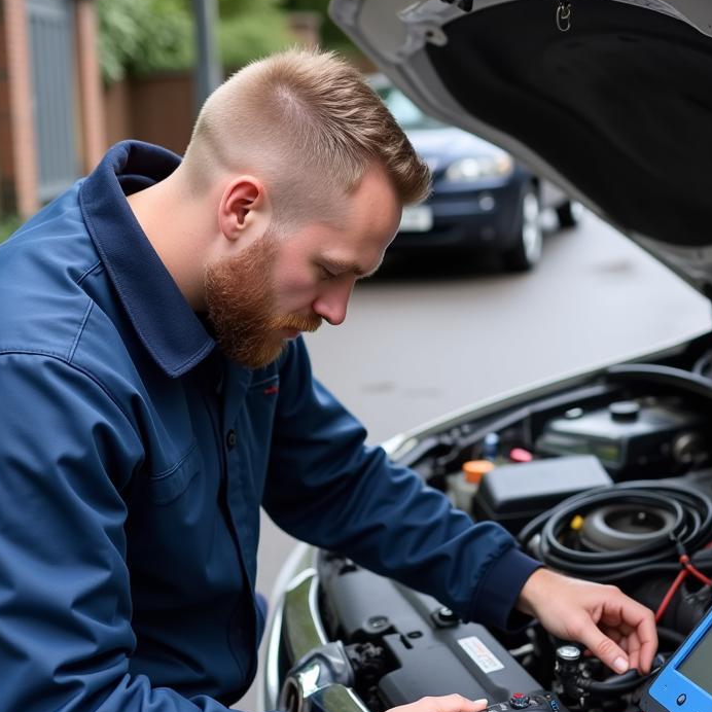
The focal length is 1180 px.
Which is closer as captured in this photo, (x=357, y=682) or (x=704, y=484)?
(x=357, y=682)

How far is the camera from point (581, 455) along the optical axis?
292 cm

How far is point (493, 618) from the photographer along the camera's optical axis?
2195 millimetres

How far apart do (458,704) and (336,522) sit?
2.46 ft

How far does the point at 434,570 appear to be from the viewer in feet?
7.47

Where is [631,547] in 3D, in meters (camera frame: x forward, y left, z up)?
(2.29, -0.54, -0.37)

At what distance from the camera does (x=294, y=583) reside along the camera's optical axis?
2566 millimetres

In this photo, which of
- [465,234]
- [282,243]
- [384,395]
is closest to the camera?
[282,243]

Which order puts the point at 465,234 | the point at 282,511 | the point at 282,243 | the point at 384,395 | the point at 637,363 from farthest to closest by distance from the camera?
the point at 465,234 > the point at 384,395 > the point at 637,363 > the point at 282,511 > the point at 282,243

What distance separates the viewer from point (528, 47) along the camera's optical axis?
2367 millimetres

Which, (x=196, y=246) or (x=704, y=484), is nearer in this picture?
(x=196, y=246)

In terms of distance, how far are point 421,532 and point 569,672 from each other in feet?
1.42

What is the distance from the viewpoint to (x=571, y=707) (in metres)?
2.00

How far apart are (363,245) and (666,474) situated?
4.28 ft

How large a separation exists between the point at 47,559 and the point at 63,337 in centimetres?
32

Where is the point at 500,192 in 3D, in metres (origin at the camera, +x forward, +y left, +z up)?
(9.19, -1.13, 1.27)

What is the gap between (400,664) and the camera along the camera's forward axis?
2.09 m

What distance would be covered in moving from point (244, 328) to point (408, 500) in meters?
0.64

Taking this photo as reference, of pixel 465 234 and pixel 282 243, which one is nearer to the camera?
pixel 282 243

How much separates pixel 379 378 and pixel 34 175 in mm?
5854

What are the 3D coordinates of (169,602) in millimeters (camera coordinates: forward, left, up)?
(1959, 311, -410)

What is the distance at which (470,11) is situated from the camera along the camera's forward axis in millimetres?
2231

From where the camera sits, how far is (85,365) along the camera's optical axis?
1.68 metres
